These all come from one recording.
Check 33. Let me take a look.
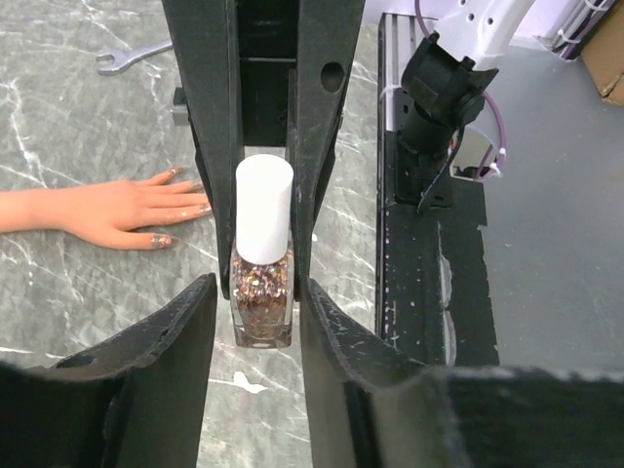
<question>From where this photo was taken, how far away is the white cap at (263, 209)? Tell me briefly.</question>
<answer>About 115 millimeters from the camera.</answer>
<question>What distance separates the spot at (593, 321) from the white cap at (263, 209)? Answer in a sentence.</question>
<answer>They're about 492 millimeters apart.</answer>
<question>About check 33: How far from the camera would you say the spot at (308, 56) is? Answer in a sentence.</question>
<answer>Its depth is about 135 millimeters.</answer>
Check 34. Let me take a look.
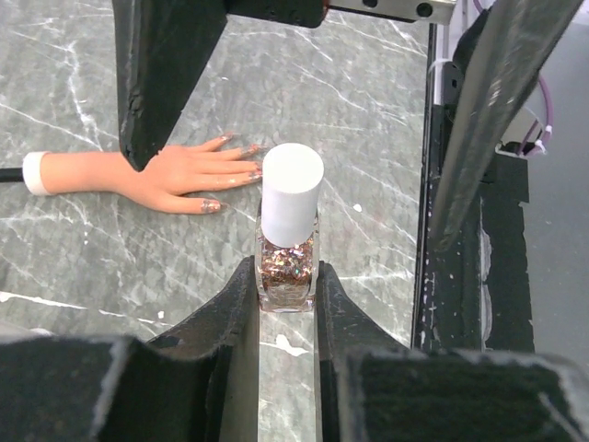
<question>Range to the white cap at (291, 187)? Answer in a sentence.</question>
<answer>I'd estimate 96 millimeters.</answer>
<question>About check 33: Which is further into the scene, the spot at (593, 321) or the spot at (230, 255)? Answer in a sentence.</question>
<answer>The spot at (593, 321) is more distant.</answer>
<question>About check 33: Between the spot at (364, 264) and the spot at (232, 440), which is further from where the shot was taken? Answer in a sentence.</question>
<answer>It's the spot at (364, 264).</answer>
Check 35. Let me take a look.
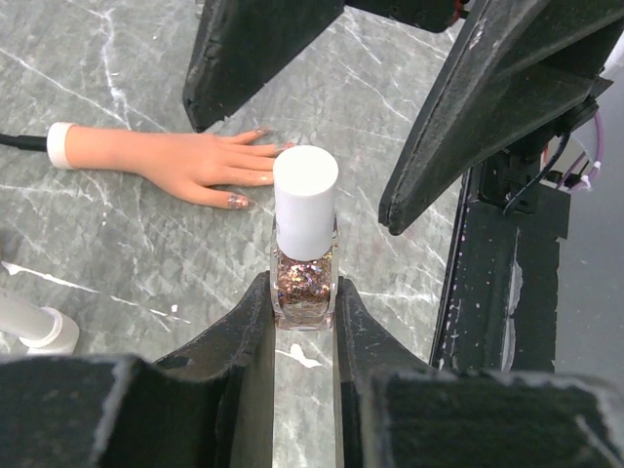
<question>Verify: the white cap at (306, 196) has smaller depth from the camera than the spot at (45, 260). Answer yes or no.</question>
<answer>Yes.</answer>
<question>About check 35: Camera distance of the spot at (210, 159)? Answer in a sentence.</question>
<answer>The spot at (210, 159) sits about 450 millimeters away.</answer>
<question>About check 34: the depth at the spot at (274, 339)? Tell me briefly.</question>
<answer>Around 80 millimeters.</answer>
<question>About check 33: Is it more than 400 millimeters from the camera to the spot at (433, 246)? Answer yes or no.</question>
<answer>Yes.</answer>
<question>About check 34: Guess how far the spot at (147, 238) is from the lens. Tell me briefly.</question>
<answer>444 millimeters.</answer>
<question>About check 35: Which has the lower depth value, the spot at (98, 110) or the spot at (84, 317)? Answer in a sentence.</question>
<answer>That's the spot at (84, 317).</answer>
